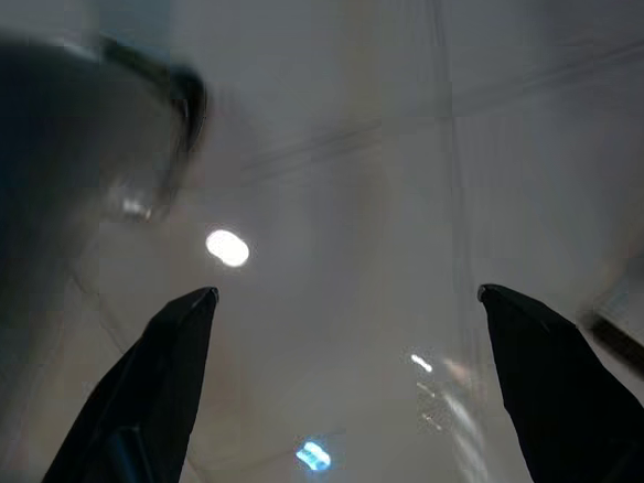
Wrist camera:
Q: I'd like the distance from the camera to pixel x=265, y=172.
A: Pixel x=265, y=172 sits 60.7 centimetres from the camera.
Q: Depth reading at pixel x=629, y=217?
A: The camera's distance to pixel x=629, y=217 comes out to 84.8 centimetres.
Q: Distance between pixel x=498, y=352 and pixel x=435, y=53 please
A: The direct distance between pixel x=498, y=352 and pixel x=435, y=53 works out to 58.1 centimetres.
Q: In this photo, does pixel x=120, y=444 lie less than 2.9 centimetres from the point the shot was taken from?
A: no
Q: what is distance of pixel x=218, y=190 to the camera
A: The depth of pixel x=218, y=190 is 59.8 centimetres.
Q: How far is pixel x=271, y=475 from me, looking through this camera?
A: The camera sees pixel x=271, y=475 at a depth of 83.3 centimetres.
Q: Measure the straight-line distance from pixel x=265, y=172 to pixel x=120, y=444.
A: As the crow flies, pixel x=265, y=172 to pixel x=120, y=444 is 55.8 centimetres.
